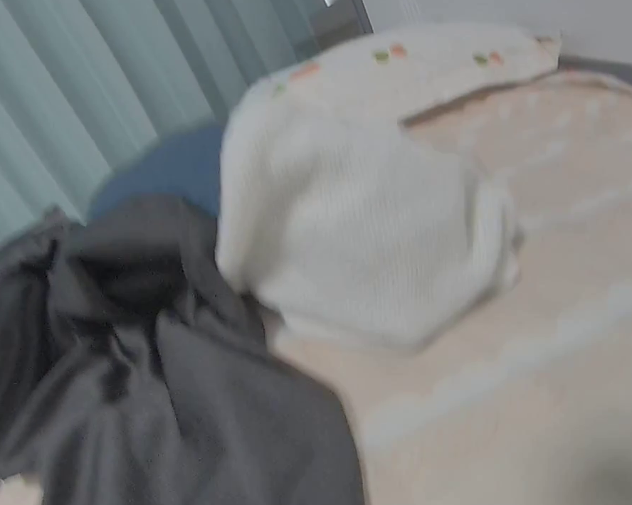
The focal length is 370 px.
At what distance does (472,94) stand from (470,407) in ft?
1.484

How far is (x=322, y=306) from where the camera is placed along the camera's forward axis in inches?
6.21

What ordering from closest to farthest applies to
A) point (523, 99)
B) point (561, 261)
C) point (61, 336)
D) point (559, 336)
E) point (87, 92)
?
1. point (559, 336)
2. point (561, 261)
3. point (61, 336)
4. point (523, 99)
5. point (87, 92)

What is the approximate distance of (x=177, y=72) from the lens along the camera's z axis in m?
1.189

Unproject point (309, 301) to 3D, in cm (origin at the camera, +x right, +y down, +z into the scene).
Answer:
(-0.3, 2.1, 16.1)

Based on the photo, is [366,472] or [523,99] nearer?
[366,472]

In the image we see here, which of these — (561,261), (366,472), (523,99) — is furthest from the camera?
(523,99)

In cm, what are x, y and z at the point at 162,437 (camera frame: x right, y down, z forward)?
(-6.5, 7.6, 13.3)

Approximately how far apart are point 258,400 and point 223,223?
71 millimetres

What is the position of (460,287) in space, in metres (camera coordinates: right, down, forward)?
(0.057, 0.012, 0.143)

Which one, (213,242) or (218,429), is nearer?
(218,429)

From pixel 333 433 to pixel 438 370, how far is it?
0.048m

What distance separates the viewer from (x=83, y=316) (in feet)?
0.587

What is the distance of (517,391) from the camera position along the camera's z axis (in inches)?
4.49

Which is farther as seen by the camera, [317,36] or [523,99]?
[317,36]

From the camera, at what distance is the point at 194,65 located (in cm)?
121.2

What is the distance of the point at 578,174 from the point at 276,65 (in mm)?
1314

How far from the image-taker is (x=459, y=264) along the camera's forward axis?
0.473 feet

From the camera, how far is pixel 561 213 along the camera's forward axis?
0.658ft

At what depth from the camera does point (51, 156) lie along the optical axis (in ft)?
3.744

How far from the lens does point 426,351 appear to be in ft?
0.470

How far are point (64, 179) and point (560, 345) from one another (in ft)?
4.851

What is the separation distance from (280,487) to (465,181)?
0.136m
